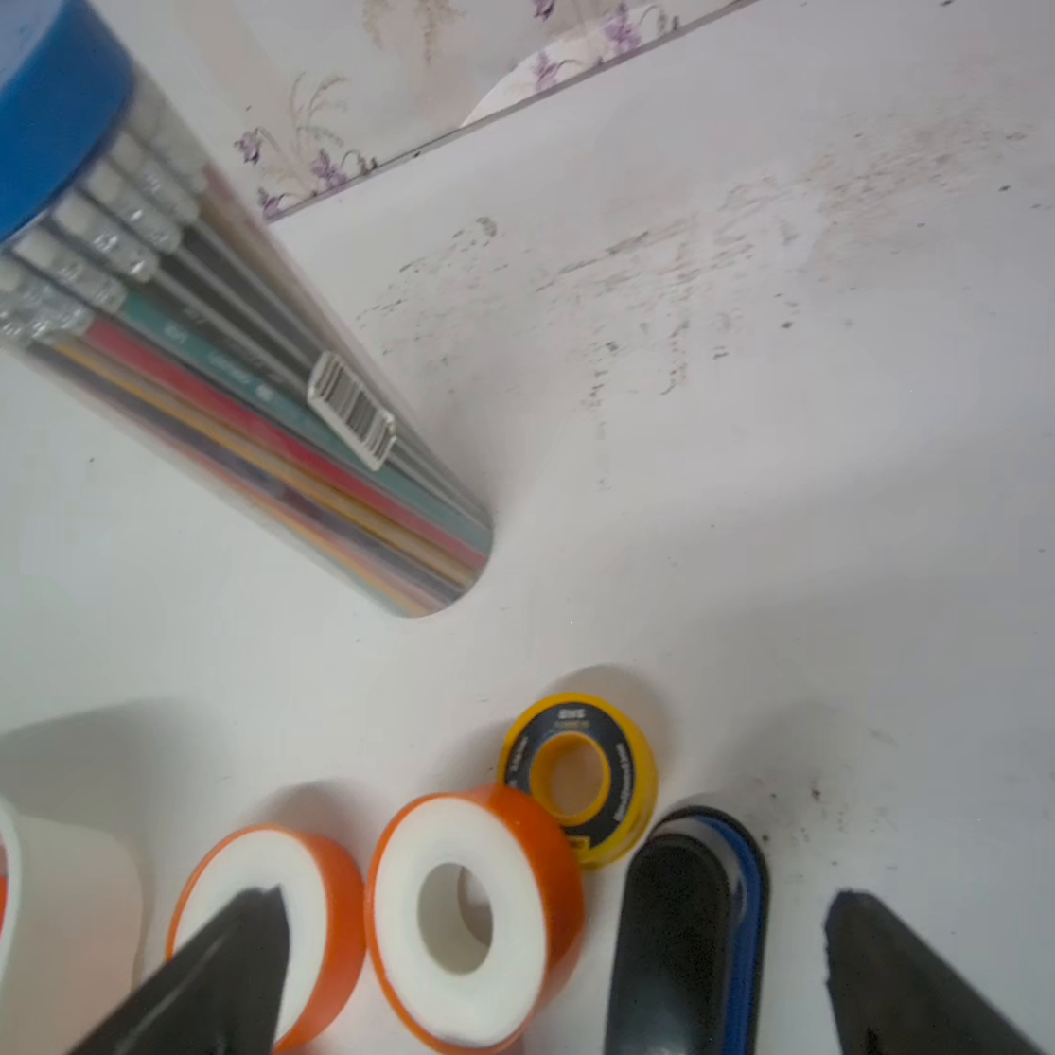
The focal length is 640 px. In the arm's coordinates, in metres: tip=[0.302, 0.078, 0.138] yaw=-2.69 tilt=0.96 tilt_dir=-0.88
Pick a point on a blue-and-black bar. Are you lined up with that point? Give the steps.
Blue-and-black bar: at (688, 962)
Spot straight below the gripper: (643, 918)
Error right in the picture ≈ 0.010 m
Error up in the picture ≈ -0.009 m
Picture right, in the arm's axes = (cos(yaw), sin(yaw)) = (cos(-2.69), sin(-2.69)) = (-0.900, -0.436)
Picture up, in the arm's axes = (-sin(yaw), cos(yaw)) = (0.436, -0.900)
Move = error right · picture right + error up · picture up = 0.010 · (-0.900, -0.436) + (-0.009) · (0.436, -0.900) = (-0.013, 0.004) m
New position = tip + move = (0.302, 0.078) + (-0.013, 0.004) = (0.289, 0.082) m
Length of the move = √((-0.013)² + 0.004²) = 0.014 m
Lined up (within 0.02 m)? 0.014 < 0.02, so yes
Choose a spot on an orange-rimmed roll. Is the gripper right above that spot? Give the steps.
Orange-rimmed roll: at (460, 924)
Spot straight below the gripper: (643, 918)
Error right in the picture ≈ -0.074 m
Error up in the picture ≈ -0.004 m
Picture right, in the arm's axes = (cos(yaw), sin(yaw)) = (cos(-2.69), sin(-2.69)) = (-0.900, -0.436)
Picture up, in the arm's axes = (-sin(yaw), cos(yaw)) = (0.436, -0.900)
Move = error right · picture right + error up · picture up = -0.074 · (-0.900, -0.436) + (-0.004) · (0.436, -0.900) = (0.065, 0.036) m
New position = tip + move = (0.302, 0.078) + (0.065, 0.036) = (0.367, 0.114) m
Length of the move = √(0.065² + 0.036²) = 0.074 m
Lined up (within 0.02 m)? 0.074 ≥ 0.02, so no
